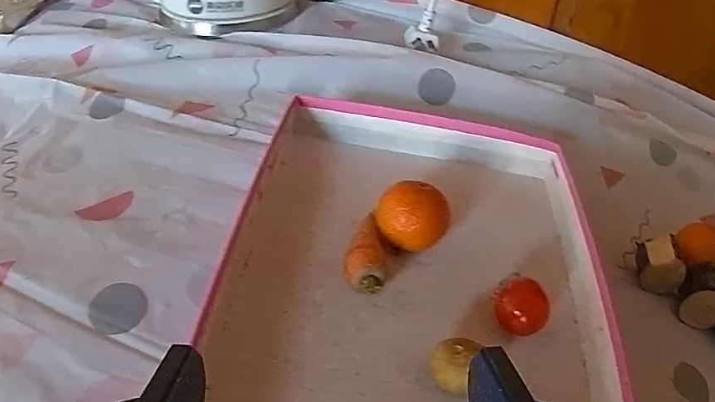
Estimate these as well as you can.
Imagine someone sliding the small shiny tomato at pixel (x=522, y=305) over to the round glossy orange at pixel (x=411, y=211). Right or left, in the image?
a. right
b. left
b.
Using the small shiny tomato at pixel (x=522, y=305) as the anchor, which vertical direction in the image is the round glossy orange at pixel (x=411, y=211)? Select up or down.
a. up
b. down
a.
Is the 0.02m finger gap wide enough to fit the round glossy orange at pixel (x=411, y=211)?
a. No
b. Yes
a.
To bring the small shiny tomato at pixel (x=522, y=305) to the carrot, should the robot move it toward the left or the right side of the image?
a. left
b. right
a.
